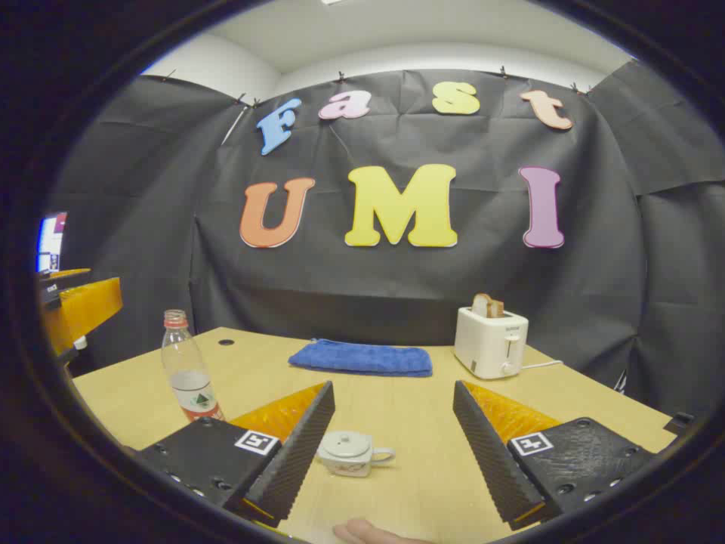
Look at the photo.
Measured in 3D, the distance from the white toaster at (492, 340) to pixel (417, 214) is 520 mm.
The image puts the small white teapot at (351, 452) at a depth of 199 mm.
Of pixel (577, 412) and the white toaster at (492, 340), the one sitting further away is the white toaster at (492, 340).
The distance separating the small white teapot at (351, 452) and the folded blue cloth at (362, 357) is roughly 421 mm.
